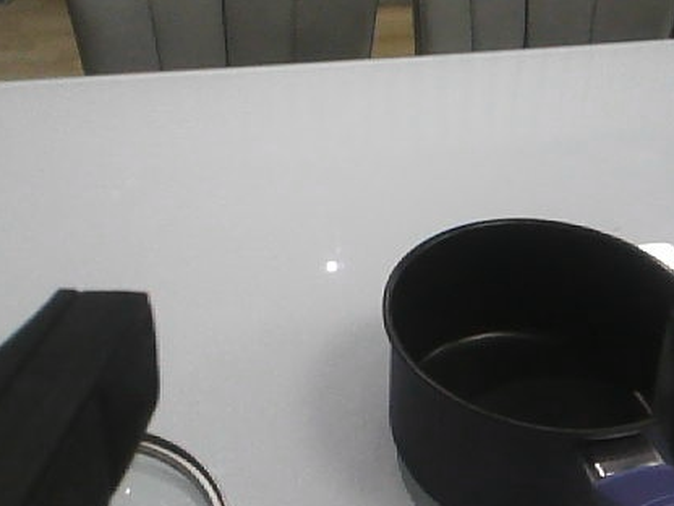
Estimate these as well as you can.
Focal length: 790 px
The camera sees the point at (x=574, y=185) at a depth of 68.1cm.
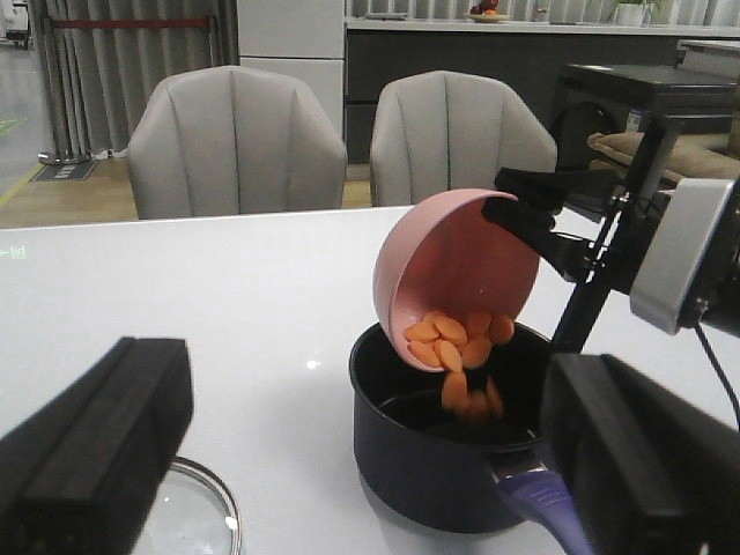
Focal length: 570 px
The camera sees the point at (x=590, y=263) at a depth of 33.8cm.
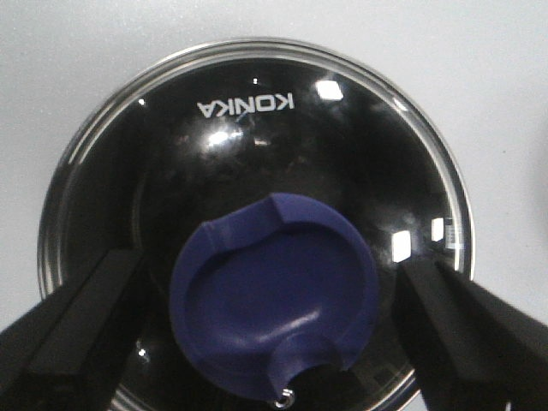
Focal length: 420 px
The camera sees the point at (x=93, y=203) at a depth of 16.7cm.
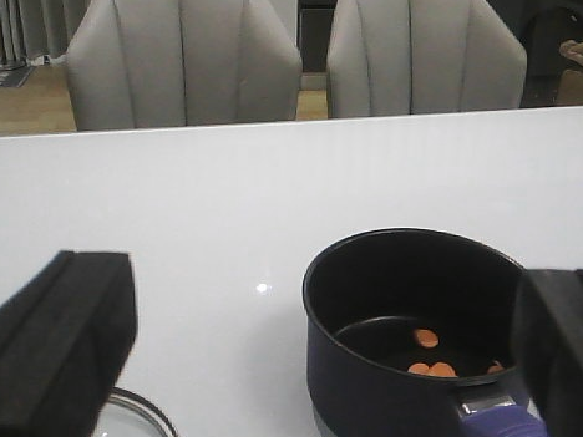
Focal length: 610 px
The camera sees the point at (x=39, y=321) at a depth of 8.8cm.
